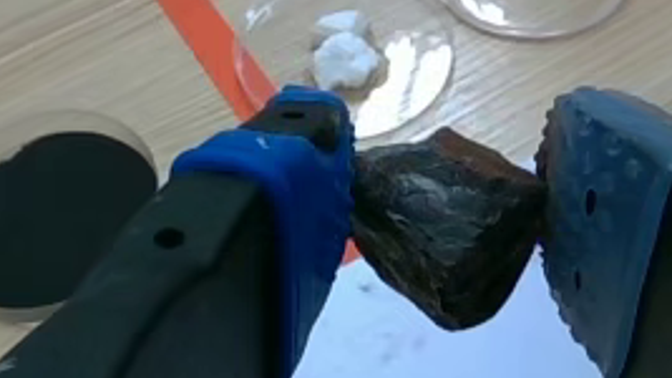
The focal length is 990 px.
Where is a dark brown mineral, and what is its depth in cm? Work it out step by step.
Position in the image: (446, 212)
Opposite edges: (356, 170), (519, 270)
Size in pixels = sqrt((519 - 356)**2 + (270 - 170)**2) = 191 px
Real size ~ 2.8 cm
Distance from the camera = focal length * real size / size in pixels = 990 * 2.8 / 191 = 14.5 cm
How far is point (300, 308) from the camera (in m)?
0.130
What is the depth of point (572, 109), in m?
0.137
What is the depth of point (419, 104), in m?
0.406
